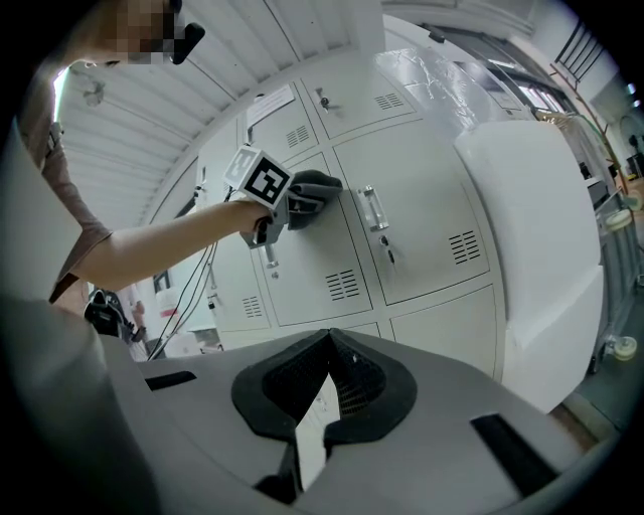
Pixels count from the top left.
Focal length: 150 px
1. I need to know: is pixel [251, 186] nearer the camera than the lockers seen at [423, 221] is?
yes
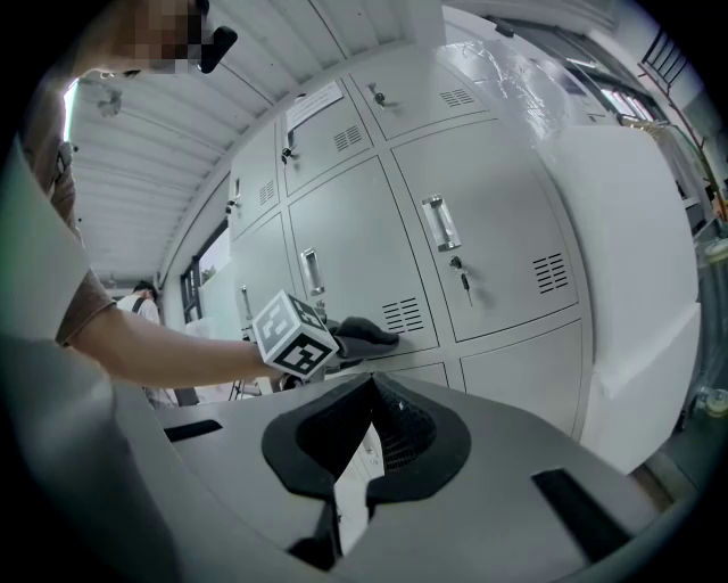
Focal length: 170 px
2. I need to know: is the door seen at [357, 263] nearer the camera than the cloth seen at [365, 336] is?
no
